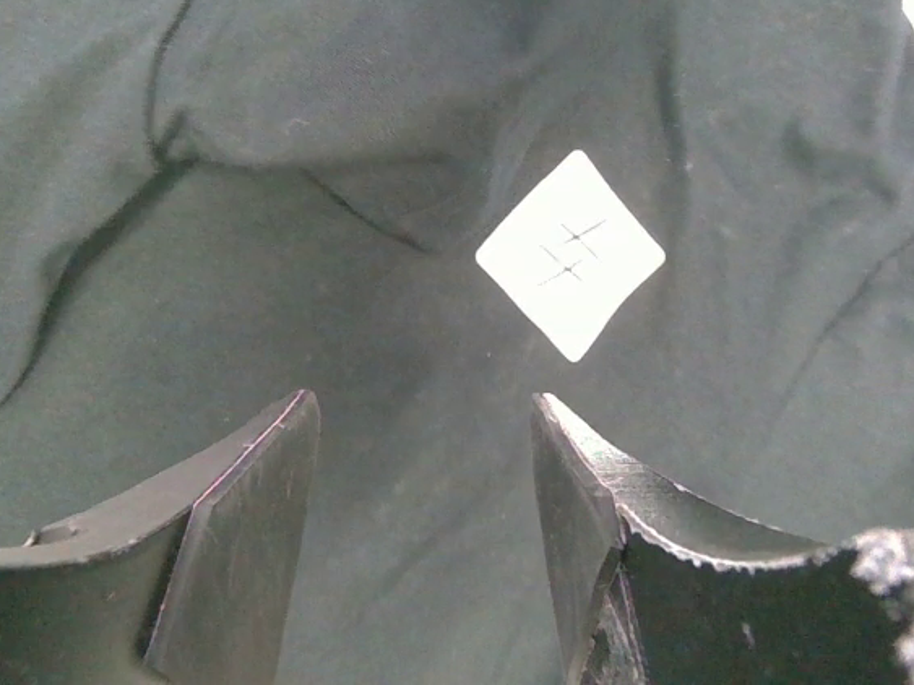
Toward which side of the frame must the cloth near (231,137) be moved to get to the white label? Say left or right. right
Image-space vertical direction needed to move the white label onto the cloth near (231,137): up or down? up
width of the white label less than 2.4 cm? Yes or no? no
